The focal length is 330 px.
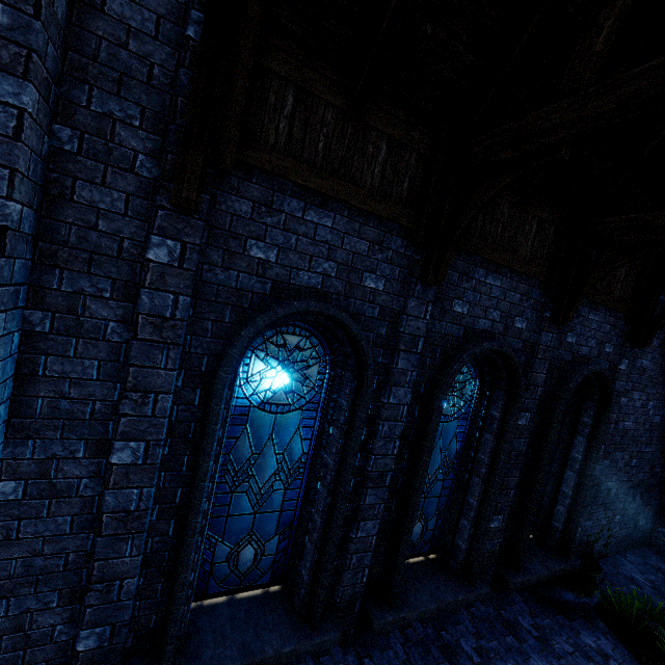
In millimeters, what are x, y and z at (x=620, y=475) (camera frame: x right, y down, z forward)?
(7053, 3495, 8133)

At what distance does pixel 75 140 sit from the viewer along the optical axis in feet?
8.86

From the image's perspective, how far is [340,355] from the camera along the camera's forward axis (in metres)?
4.45

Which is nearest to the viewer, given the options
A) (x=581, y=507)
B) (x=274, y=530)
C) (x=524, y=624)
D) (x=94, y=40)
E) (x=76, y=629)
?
(x=94, y=40)

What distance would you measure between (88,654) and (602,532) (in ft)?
34.2

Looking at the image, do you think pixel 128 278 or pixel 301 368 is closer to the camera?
pixel 128 278

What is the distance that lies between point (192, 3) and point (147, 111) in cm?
100

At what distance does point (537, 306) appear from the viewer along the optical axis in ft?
18.6

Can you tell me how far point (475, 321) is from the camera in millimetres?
5062

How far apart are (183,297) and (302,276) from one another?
49.7 inches

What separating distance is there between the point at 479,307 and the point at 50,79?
17.2ft

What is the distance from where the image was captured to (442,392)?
465 centimetres

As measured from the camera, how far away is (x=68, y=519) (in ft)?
10.2

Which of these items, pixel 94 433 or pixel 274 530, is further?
pixel 274 530

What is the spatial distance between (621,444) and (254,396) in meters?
8.90

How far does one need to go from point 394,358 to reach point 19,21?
4.32 m

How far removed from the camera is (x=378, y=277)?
418 centimetres

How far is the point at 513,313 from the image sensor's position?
213 inches

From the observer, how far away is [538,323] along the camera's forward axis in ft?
18.9

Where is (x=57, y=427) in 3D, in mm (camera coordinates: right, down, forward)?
(-2443, 845, 2955)

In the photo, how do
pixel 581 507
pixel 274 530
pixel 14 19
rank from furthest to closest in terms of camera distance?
pixel 581 507 > pixel 274 530 > pixel 14 19

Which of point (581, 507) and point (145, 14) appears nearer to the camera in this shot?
point (145, 14)

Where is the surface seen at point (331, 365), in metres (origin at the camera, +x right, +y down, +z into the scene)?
(-0.01, 0.45, 4.53)
